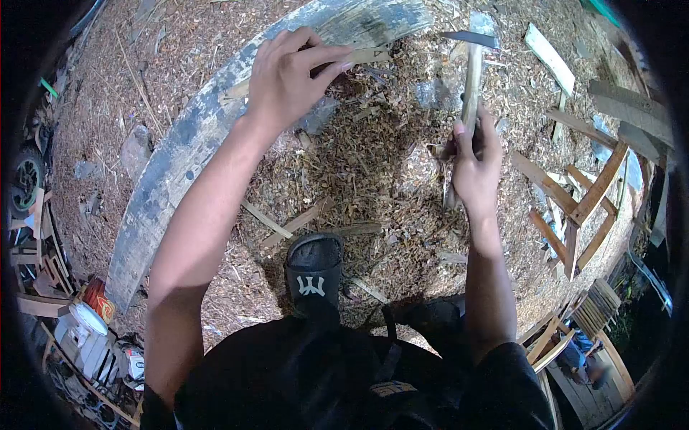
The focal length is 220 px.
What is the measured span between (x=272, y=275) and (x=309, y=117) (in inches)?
13.48

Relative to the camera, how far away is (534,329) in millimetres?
865

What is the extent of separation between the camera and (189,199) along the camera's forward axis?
0.625 feet

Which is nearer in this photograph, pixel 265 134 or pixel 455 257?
pixel 265 134

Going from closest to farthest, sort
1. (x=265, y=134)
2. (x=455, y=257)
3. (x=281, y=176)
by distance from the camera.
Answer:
1. (x=265, y=134)
2. (x=281, y=176)
3. (x=455, y=257)

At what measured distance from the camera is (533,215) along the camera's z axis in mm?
458

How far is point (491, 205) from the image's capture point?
0.236m

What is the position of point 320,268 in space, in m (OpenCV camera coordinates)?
(-0.052, 0.088, 0.407)

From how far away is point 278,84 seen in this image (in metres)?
0.188

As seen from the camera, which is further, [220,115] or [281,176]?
[281,176]

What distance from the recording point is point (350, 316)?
0.545 meters

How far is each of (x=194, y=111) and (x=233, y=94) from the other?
2.77 inches

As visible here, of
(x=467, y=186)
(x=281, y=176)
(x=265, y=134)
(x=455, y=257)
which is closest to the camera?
(x=265, y=134)

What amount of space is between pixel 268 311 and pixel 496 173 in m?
0.579

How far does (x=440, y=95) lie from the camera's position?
0.322 metres

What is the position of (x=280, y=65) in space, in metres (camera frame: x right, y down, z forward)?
(-0.068, -0.159, 0.174)

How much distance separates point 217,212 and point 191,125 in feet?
0.528

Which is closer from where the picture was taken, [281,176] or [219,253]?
[219,253]

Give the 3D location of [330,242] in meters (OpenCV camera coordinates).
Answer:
(-0.032, 0.038, 0.408)

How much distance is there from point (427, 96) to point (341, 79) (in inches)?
5.96

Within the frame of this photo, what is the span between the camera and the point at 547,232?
398mm

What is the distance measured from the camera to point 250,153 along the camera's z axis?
0.216 meters

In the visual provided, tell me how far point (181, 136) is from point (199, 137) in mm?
37
